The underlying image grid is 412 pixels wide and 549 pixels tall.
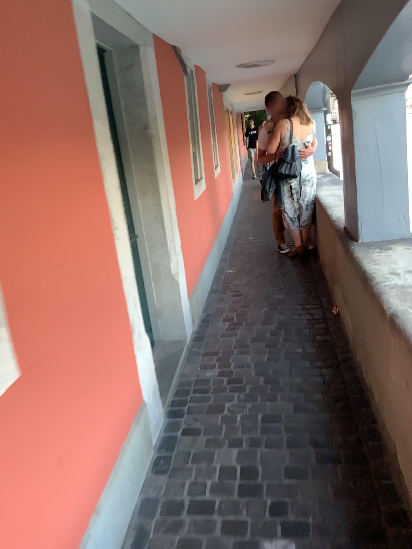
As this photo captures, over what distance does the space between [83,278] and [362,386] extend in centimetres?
149

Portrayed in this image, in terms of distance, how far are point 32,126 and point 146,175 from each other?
165cm

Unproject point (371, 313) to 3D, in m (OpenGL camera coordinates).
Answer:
(0.73, -0.19, -2.00)

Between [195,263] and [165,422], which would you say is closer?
[165,422]

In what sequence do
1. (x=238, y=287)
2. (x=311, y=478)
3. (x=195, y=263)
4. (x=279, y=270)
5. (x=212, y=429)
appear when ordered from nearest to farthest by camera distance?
(x=311, y=478)
(x=212, y=429)
(x=195, y=263)
(x=238, y=287)
(x=279, y=270)

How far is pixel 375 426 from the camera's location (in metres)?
2.03

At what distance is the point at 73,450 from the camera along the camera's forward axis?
135cm

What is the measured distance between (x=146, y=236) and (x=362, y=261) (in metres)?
1.35

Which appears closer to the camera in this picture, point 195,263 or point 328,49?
point 328,49

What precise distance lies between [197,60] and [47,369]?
11.3 ft

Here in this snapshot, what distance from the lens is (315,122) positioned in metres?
4.70

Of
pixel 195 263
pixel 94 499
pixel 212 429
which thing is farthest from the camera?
pixel 195 263

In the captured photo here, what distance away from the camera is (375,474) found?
5.92 feet

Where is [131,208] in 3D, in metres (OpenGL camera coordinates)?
(-0.45, 0.37, -2.79)

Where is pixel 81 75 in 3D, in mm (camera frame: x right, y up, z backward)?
(-429, 672, -1591)

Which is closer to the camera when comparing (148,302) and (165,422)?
(165,422)

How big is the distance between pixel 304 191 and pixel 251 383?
108 inches

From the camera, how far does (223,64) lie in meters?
4.39

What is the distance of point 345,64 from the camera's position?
2381 millimetres

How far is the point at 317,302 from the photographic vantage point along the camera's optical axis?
142 inches

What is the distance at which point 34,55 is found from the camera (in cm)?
124

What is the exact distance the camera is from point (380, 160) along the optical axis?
2.62m

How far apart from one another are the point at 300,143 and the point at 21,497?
4374 mm
